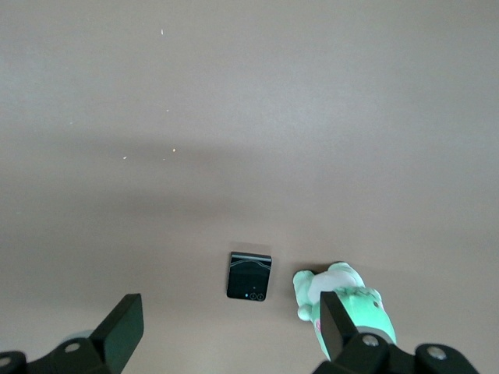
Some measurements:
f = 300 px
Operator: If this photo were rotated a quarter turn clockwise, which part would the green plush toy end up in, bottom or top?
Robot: bottom
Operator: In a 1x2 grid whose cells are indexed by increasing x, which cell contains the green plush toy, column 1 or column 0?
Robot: column 1
